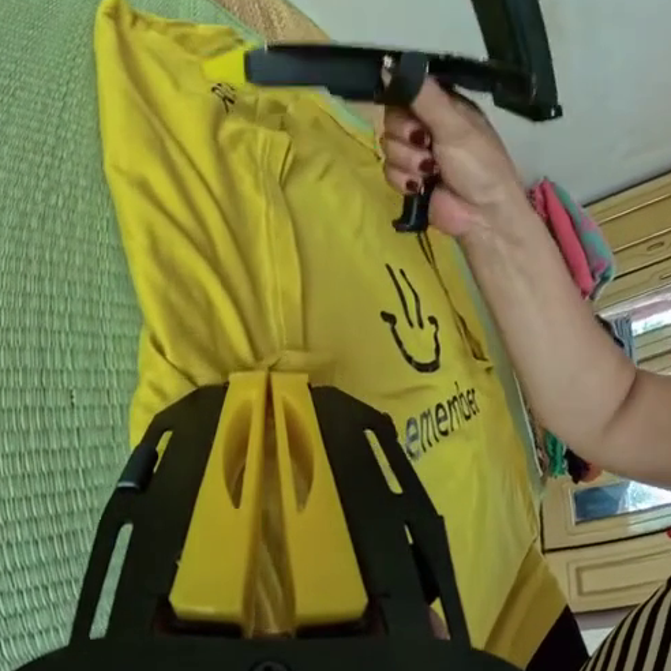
I wonder if pixel (325, 621) is further away from the camera than pixel (389, 252). Return a boolean.
False
Say the depth of pixel (161, 199). No need to be exact.
Roughly 17 cm from the viewpoint.
What's the spatial distance between pixel (428, 289) and pixel (161, 199)? No need to be exact.
Straight line: 37 cm.
